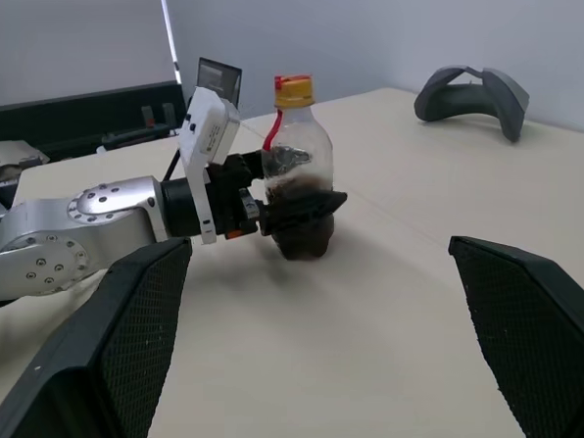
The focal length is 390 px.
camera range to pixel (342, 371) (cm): 26.6
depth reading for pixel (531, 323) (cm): 7.2
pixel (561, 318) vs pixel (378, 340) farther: pixel (378, 340)
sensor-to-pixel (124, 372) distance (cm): 6.3
